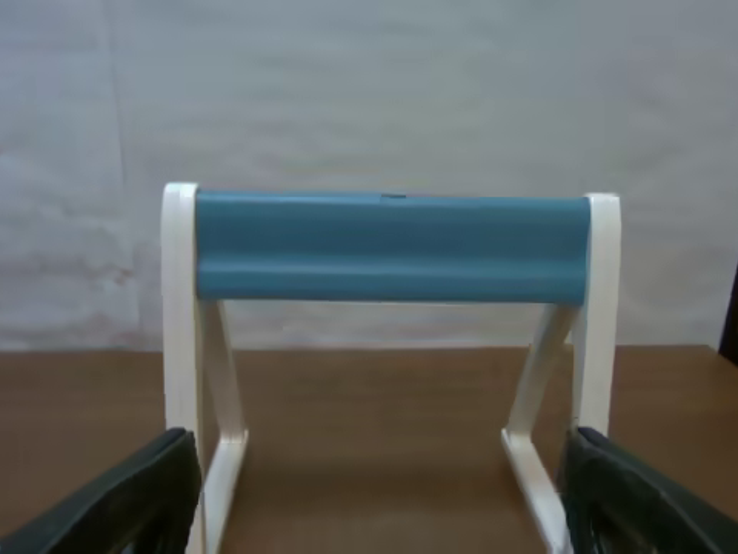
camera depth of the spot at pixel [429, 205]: 334 millimeters
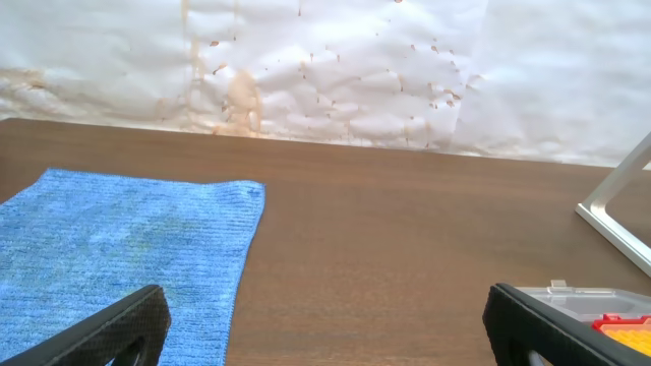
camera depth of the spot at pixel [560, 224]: 459 millimeters
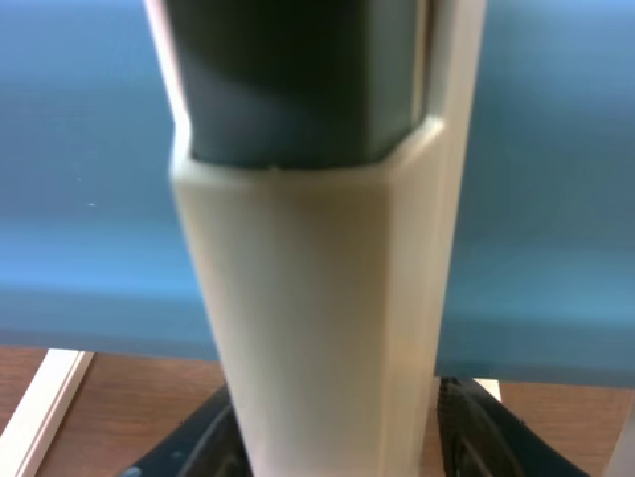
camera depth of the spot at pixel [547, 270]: 69 millimeters
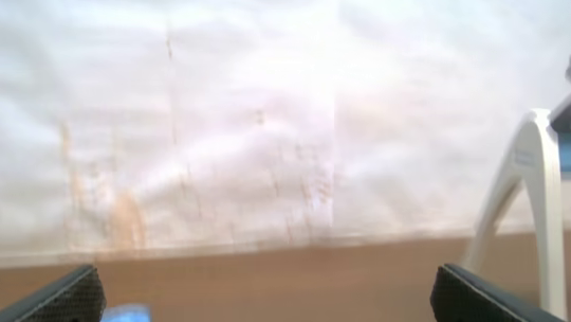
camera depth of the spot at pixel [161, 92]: 580 millimeters
